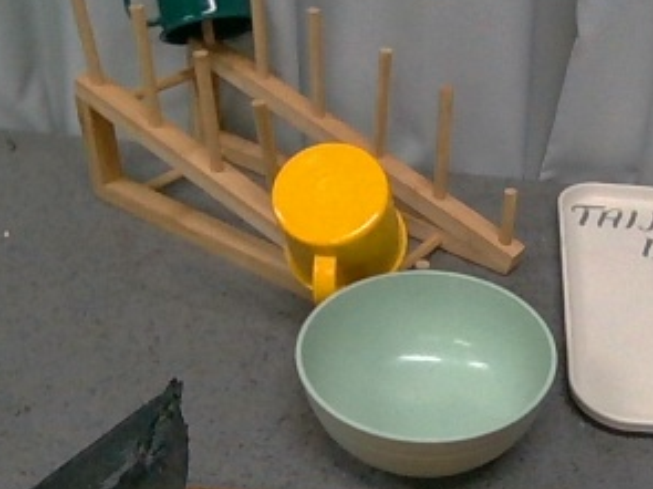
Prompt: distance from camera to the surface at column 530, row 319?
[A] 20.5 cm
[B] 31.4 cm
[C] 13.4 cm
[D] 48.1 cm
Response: D

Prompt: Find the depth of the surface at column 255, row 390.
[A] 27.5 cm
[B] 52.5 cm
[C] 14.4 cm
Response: B

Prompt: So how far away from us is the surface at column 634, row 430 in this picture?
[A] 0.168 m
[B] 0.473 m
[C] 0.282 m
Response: B

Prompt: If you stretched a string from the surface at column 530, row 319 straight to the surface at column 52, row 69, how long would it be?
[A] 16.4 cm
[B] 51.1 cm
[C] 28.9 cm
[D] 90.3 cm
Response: B

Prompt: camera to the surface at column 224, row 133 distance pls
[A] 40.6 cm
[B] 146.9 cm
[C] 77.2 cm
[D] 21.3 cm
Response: C

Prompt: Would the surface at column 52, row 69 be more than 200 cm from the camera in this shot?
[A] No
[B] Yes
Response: A

